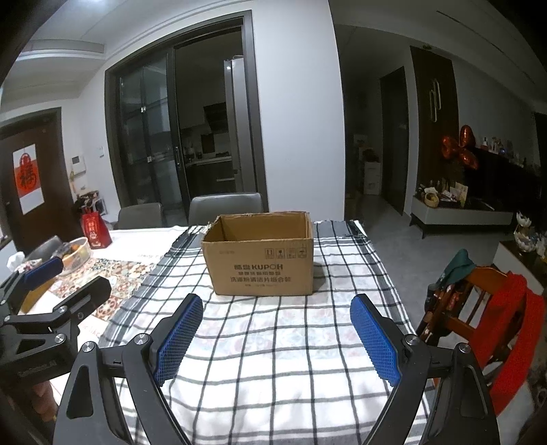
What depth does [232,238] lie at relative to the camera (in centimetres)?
58.0

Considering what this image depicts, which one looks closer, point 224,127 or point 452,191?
point 452,191

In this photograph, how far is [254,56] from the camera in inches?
43.98

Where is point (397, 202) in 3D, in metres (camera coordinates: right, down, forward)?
(1.806, -0.495, 2.751)

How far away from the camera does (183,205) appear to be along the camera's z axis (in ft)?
6.062

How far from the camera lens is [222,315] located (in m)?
0.437

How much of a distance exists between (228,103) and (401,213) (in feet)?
8.540

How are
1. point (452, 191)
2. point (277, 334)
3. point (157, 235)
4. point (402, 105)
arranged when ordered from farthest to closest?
point (402, 105)
point (452, 191)
point (157, 235)
point (277, 334)

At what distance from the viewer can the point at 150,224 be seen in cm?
96.4

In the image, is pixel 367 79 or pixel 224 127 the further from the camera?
pixel 224 127

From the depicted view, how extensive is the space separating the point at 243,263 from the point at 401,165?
2959 millimetres

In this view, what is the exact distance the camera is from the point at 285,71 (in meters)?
1.159

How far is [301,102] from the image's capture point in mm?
1265

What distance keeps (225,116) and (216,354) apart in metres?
3.846

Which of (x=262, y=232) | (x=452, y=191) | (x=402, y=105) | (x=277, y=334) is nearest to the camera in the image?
(x=277, y=334)

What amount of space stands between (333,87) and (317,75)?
0.142 meters

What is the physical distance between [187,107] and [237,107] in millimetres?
2463

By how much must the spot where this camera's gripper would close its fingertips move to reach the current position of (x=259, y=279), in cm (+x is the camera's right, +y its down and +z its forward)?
(-3.9, 6.1, 32.9)

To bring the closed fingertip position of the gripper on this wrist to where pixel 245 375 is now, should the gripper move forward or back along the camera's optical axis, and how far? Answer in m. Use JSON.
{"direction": "forward", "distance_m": 0.174}

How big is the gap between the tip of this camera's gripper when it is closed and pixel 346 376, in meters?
0.278

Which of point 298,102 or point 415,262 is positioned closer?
point 298,102

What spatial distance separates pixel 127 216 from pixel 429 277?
2270 millimetres

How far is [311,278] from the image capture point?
450 mm

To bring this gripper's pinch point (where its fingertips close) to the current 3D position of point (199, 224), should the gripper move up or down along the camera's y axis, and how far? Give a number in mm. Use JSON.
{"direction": "up", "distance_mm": 91}

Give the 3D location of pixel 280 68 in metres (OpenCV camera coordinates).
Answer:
(0.030, -1.183, 1.154)

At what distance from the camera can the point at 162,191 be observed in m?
1.808

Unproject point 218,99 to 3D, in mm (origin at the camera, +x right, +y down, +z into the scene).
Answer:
(-1025, -2383, 3045)
